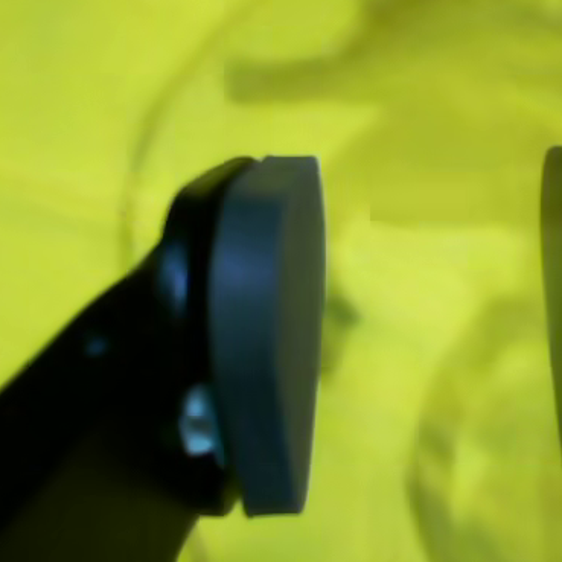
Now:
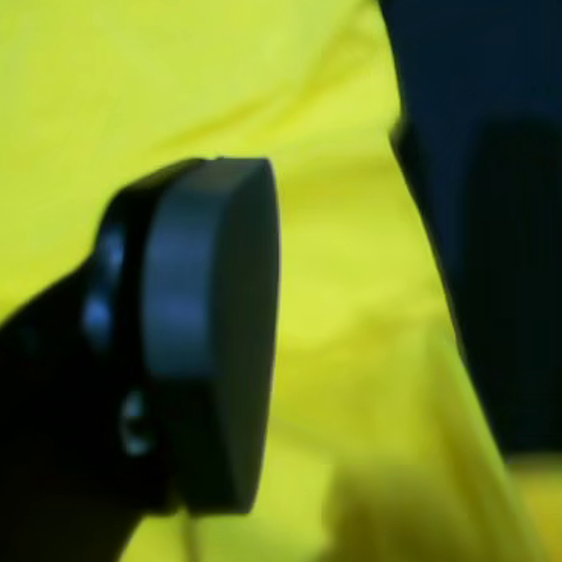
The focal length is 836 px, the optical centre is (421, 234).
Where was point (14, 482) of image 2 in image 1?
on the gripper
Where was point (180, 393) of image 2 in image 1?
on the gripper
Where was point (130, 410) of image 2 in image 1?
on the gripper
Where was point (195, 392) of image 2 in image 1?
on the gripper
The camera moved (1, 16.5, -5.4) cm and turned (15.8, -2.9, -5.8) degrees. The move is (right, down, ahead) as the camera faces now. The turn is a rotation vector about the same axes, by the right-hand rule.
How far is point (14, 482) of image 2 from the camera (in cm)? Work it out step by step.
Same point in image 1: it moves with the camera, so can't triangulate
Estimated depth ~ 6.5 cm
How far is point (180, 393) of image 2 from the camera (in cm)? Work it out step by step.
Same point in image 1: it moves with the camera, so can't triangulate
Estimated depth ~ 7.8 cm
